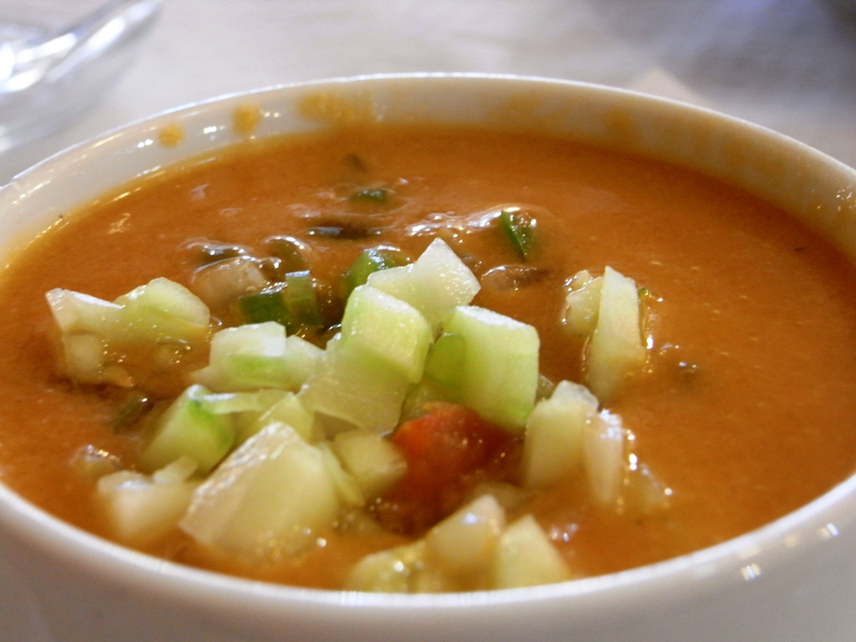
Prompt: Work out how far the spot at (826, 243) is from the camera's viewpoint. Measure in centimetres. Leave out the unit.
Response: 19.2

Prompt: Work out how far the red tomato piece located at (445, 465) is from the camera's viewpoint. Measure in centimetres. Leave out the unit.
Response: 15.0

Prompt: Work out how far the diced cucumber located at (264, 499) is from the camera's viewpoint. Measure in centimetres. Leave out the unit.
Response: 13.9

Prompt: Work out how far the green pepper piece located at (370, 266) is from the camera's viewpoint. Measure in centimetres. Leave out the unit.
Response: 18.4

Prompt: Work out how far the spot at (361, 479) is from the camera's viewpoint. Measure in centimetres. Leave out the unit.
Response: 14.7

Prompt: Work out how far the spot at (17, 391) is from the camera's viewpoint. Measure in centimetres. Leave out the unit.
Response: 16.9

